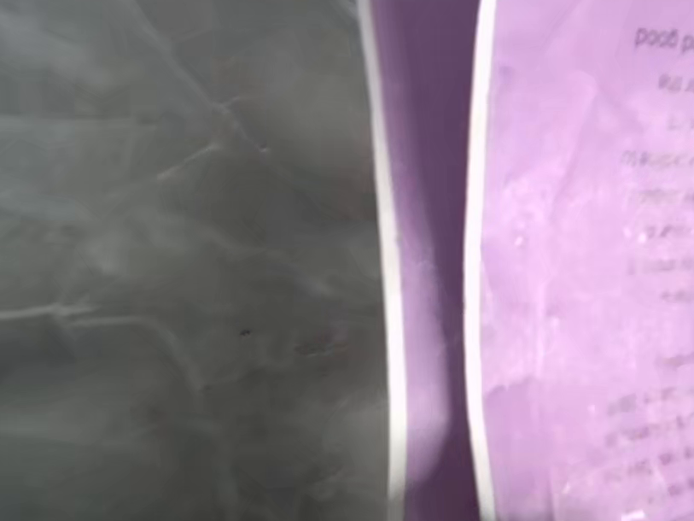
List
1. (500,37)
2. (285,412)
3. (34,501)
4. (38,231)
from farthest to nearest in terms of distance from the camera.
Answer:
1. (285,412)
2. (38,231)
3. (34,501)
4. (500,37)

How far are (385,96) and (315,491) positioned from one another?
0.134 meters

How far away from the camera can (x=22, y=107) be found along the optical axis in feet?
0.564

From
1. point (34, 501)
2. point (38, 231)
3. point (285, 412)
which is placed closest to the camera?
point (34, 501)

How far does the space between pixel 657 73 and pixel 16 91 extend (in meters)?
0.162

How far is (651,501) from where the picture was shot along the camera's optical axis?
102 millimetres

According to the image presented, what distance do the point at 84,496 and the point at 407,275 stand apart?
104 millimetres

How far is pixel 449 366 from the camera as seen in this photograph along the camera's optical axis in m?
0.090

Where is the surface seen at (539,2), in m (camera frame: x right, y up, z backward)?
(0.031, 0.038, -0.089)

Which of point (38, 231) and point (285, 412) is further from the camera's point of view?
point (285, 412)

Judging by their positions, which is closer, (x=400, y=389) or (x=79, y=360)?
(x=400, y=389)

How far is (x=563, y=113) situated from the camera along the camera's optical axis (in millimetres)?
91

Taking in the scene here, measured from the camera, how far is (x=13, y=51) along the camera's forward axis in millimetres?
176

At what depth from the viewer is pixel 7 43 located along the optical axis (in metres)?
0.176

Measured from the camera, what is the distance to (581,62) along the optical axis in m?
0.092

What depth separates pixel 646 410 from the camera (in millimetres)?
102

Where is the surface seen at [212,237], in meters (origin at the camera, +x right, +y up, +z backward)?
(-0.042, 0.006, -0.196)

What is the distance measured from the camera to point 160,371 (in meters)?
0.168

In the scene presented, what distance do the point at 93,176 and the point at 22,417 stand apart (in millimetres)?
66

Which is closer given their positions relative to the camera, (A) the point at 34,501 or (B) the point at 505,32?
(B) the point at 505,32

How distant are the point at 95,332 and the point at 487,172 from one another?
0.387 feet

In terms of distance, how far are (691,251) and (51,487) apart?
0.490 ft

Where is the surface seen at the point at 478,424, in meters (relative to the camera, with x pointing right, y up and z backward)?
(0.021, -0.025, -0.089)
